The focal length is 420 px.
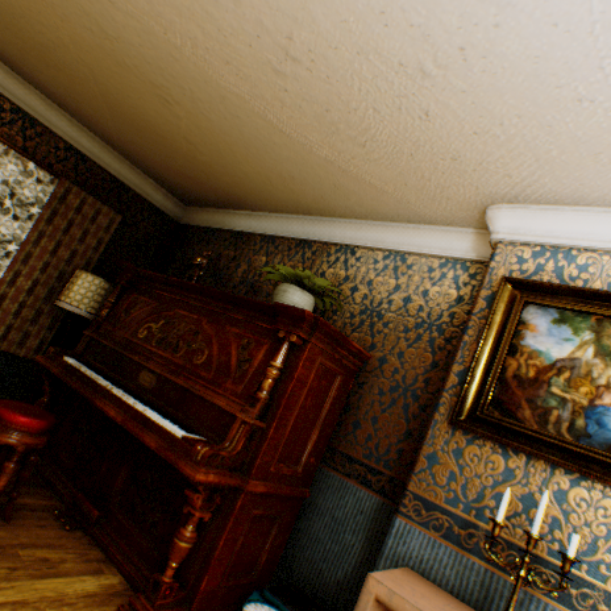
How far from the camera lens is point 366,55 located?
2.19 metres

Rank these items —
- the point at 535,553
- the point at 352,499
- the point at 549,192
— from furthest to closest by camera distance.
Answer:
1. the point at 352,499
2. the point at 549,192
3. the point at 535,553

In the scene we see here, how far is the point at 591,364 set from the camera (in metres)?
2.18

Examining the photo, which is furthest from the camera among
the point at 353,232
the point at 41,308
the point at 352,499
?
the point at 41,308

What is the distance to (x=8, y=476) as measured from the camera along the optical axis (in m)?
2.59

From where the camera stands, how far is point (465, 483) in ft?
7.52

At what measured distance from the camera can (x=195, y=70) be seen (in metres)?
2.94

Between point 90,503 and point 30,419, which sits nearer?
point 30,419

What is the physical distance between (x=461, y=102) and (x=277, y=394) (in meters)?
1.98

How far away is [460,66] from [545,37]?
1.26 ft

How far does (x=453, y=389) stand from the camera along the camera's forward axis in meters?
2.56

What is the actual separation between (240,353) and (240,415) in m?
0.51

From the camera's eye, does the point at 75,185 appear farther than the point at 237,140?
Yes

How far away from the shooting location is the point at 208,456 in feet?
7.84

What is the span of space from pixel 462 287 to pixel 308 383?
55.3 inches

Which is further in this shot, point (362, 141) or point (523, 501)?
point (362, 141)

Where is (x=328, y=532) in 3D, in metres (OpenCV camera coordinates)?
(0.17, 1.64, 2.95)

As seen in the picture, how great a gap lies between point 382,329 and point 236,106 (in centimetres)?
200

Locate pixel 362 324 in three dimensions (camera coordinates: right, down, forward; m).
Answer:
(0.49, 0.17, 3.54)

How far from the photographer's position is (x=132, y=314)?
13.2 ft

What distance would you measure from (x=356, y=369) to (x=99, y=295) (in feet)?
9.51

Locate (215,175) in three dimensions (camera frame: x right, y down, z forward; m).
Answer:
(-0.91, -1.31, 4.42)

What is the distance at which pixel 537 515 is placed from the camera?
5.90ft
